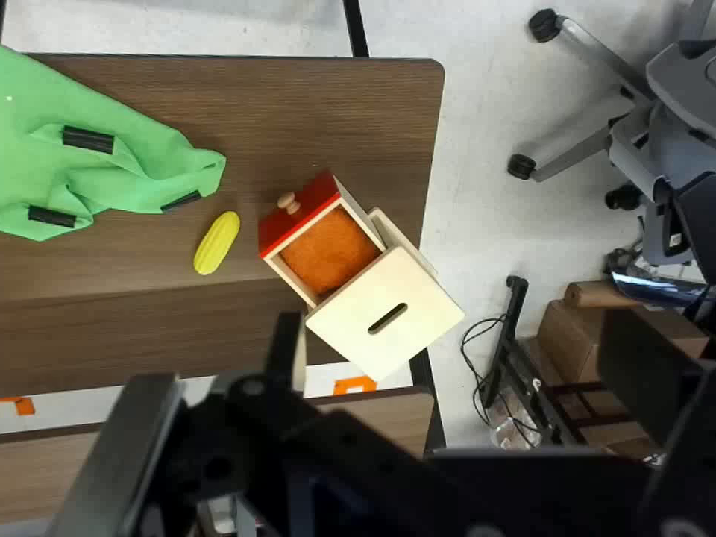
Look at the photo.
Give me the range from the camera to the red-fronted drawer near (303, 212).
0.566 meters
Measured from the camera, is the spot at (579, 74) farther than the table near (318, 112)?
Yes
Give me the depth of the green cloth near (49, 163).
0.591 meters
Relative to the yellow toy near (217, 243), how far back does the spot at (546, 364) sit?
0.916 meters
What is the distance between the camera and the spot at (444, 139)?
1.293 meters
